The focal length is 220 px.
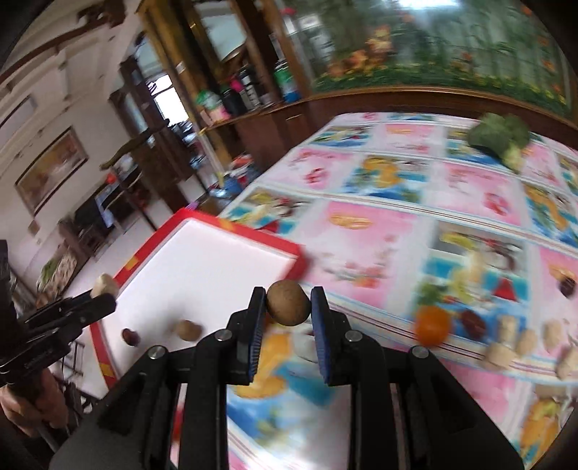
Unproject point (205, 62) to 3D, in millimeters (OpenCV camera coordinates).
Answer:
(-766, -1660, 1505)

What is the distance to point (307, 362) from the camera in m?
0.158

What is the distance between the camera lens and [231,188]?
1.702 m

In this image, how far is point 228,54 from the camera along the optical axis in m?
1.668

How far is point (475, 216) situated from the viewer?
189 mm

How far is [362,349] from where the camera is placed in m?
0.066

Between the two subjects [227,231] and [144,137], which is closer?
[227,231]

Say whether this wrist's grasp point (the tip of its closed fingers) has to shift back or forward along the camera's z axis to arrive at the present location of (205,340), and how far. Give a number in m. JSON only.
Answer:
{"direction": "back", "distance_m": 0.060}

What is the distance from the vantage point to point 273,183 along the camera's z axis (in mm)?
381

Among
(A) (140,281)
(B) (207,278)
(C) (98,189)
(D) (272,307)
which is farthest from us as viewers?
(C) (98,189)

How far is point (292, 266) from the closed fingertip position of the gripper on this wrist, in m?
0.073

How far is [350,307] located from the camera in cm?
18.1

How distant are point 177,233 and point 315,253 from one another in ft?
0.822

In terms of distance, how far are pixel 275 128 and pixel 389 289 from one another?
1426 millimetres

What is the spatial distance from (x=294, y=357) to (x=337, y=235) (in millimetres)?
142

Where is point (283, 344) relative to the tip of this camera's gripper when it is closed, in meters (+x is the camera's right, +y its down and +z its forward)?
(-0.004, 0.055, 0.047)

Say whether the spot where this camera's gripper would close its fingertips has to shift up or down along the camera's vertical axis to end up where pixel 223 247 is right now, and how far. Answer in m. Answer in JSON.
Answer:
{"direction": "up", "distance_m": 0.025}

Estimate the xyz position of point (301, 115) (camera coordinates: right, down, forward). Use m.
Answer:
(0.096, -0.812, 1.308)

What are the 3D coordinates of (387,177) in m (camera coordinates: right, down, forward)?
(0.150, -0.089, 0.296)

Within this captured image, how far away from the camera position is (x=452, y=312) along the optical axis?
0.453 ft

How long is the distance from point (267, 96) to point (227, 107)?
0.321 metres

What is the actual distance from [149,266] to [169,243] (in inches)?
2.12

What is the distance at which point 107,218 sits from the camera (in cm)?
266.0

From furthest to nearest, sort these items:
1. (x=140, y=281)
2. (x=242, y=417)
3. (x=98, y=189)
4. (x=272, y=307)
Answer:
1. (x=98, y=189)
2. (x=140, y=281)
3. (x=242, y=417)
4. (x=272, y=307)

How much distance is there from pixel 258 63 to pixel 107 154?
4178mm

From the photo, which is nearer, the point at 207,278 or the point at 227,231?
the point at 207,278
